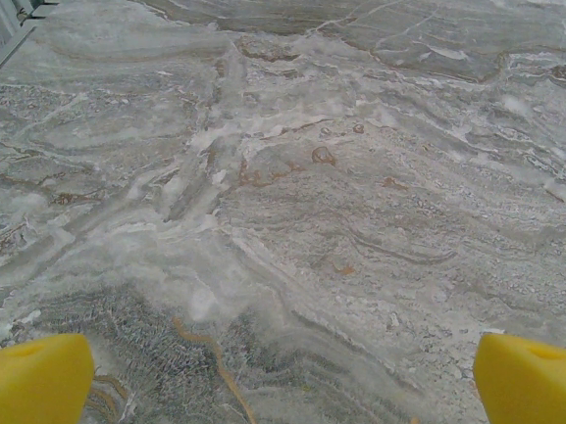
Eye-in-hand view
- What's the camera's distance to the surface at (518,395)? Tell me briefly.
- Close to 7.8cm.
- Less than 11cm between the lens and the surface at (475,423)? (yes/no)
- no
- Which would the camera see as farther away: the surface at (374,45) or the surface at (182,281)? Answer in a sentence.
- The farther one is the surface at (374,45).
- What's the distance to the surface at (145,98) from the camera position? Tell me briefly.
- 25.7cm, roughly.
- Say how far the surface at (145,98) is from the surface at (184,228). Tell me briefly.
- Approximately 11.6cm.
